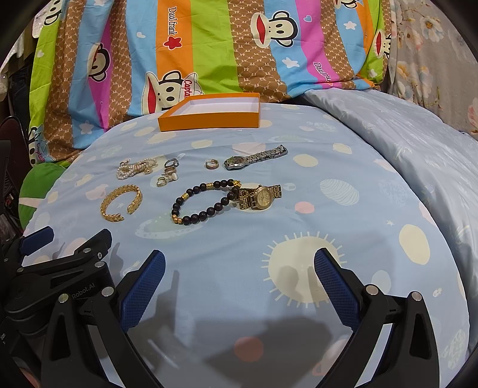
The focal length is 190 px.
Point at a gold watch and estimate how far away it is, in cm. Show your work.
Position in the image: (259, 198)
Edge pixels: (260, 185), (260, 209)
Size in the image = 209 - 185 = 24 px
Real size: about 2.3 cm
Distance = focal length * real size / size in the image = 190 * 2.3 / 24 = 18.2 cm
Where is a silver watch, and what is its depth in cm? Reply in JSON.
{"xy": [234, 162], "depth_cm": 23.1}
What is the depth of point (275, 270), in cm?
13.2
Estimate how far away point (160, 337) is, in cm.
9.4
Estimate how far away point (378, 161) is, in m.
0.239
